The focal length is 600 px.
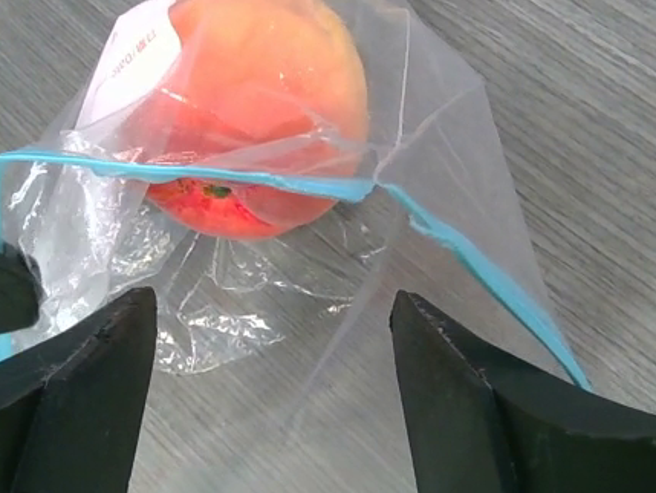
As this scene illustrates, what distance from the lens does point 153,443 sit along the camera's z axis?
22.8 cm

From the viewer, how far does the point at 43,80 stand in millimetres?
247

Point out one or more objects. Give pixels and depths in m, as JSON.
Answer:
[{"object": "bag", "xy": [431, 175], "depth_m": 0.204}, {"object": "round orange-peach fruit", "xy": [250, 100], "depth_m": 0.151}]

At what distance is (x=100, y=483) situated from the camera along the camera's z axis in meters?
0.105

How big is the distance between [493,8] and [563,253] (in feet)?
0.282

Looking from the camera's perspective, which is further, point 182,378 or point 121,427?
point 182,378

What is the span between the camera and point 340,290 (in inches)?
8.44

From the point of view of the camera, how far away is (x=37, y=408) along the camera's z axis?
0.078m

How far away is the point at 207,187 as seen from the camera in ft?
0.532

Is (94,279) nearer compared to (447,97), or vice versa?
(94,279)

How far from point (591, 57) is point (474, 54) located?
0.120 ft

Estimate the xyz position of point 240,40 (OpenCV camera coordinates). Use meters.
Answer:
(-0.023, -0.053, 0.153)

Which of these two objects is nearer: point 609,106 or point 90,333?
point 90,333

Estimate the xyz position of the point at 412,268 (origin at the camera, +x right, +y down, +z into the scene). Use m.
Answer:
(0.029, 0.008, 0.209)

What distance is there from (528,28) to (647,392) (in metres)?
0.123

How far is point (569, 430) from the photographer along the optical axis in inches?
2.53

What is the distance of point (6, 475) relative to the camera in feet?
0.228

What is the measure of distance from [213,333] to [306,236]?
2.01 inches
